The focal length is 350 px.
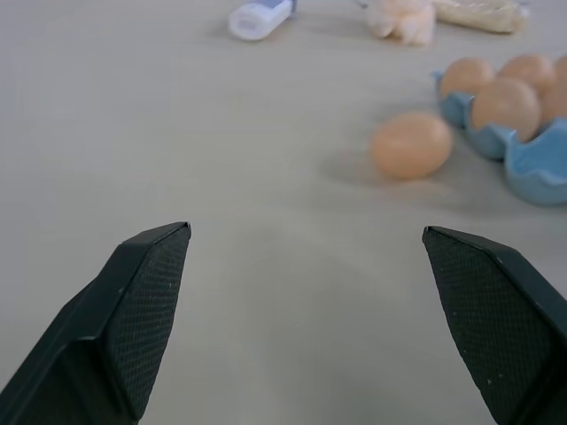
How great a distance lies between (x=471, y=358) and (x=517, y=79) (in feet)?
0.78

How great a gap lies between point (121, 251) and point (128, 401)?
2.9cm

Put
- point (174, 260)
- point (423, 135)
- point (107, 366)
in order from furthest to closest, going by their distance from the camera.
point (423, 135)
point (174, 260)
point (107, 366)

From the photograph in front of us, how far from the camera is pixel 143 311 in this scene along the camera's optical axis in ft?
0.23

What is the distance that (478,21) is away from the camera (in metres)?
0.46

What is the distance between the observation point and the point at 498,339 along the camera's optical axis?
6.8 cm

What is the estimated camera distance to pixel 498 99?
228 mm

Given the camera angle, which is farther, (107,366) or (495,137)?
(495,137)

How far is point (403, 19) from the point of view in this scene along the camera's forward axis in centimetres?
39.0

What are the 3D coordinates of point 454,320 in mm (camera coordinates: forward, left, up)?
(86, -42, -27)

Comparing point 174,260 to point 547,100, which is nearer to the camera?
point 174,260

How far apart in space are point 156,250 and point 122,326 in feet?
0.07

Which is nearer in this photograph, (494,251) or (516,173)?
(494,251)

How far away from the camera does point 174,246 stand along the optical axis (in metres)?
0.09

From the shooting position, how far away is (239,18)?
0.40 m

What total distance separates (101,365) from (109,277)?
0.052 feet

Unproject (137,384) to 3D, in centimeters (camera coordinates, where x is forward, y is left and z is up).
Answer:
(6.7, 2.8, -3.3)

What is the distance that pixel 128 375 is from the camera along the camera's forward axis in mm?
63

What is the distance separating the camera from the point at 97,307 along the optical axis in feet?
0.20

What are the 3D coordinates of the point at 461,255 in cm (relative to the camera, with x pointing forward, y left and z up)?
(8.3, -4.3, -1.0)

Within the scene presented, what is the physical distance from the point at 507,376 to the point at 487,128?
0.20 m

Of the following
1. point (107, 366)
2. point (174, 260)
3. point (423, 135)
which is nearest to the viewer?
point (107, 366)

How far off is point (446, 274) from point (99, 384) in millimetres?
82
